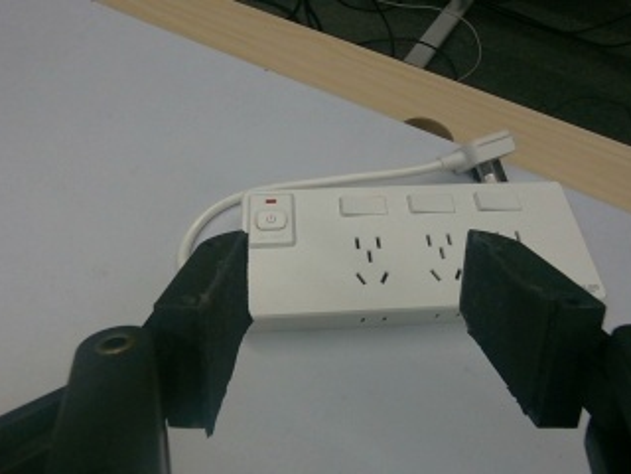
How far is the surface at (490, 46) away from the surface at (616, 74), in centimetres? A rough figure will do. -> 38cm.
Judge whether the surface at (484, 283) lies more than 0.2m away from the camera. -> No.
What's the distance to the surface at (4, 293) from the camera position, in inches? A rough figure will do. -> 10in.
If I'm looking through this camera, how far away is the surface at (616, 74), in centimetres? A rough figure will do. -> 127cm.
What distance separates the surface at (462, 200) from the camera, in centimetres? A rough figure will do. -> 28cm.
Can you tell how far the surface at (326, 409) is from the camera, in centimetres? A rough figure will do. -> 24cm.
